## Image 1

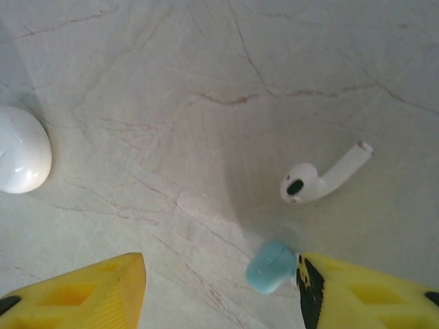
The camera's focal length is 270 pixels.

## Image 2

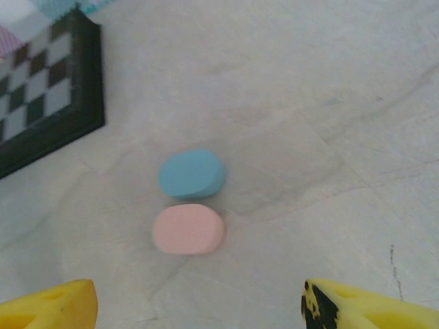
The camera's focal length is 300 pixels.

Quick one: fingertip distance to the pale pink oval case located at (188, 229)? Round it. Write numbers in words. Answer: Fifteen centimetres
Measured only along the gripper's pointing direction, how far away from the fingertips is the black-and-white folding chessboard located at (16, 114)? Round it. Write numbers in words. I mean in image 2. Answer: Thirty-two centimetres
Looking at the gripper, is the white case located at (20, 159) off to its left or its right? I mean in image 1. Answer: Left
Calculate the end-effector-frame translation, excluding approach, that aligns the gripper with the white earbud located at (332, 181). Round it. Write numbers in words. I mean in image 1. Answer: Right four centimetres / up two centimetres
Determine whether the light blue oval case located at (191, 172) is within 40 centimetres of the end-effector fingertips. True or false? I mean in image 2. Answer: True
